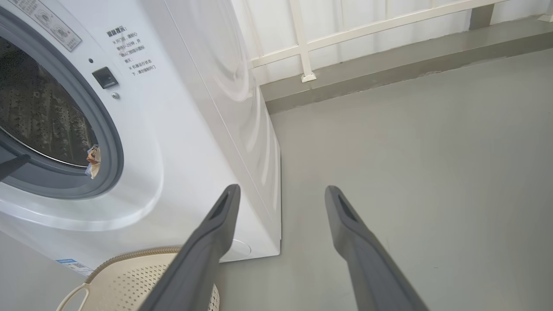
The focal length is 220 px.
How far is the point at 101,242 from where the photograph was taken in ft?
1.455

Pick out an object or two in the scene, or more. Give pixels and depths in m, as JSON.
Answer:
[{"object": "raised kerb", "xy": [389, 64], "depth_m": 0.923}, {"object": "white railing", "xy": [302, 43], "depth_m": 0.925}]

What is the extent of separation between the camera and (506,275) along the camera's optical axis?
13.64 inches

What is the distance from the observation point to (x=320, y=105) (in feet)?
3.244

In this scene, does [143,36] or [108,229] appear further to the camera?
[108,229]

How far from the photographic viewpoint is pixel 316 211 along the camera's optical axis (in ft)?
1.835

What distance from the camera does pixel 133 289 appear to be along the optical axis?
48.2 cm

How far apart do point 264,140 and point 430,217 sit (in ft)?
1.349

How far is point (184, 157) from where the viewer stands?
0.977 feet

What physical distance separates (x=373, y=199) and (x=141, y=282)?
582 millimetres

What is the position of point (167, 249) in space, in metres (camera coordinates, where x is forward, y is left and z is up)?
(0.441, 0.225, -0.194)

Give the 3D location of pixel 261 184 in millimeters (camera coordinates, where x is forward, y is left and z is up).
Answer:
(438, 30, -60)

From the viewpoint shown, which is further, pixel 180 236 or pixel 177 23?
pixel 180 236

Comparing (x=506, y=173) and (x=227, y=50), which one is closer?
(x=227, y=50)

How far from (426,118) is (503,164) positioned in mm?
258

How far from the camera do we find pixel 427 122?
2.266 feet

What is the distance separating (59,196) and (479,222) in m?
0.800

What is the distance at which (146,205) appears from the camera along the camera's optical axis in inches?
14.98
